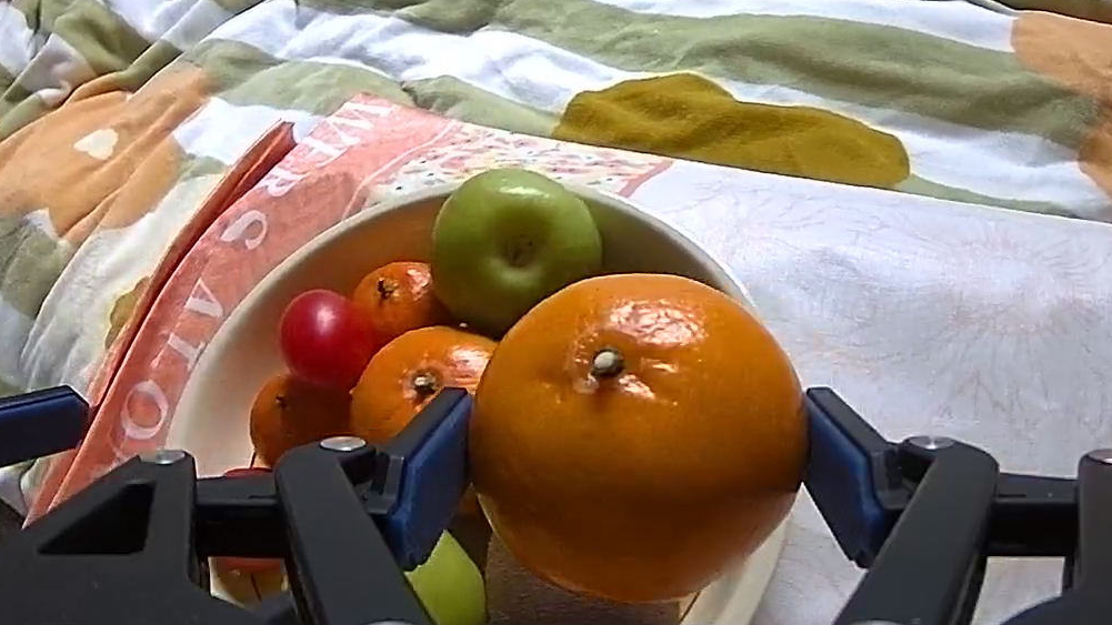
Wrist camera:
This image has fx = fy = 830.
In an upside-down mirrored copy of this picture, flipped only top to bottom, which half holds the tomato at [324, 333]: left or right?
left
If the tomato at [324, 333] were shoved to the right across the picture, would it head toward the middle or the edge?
the middle
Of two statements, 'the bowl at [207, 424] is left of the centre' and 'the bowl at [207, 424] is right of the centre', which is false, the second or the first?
the second
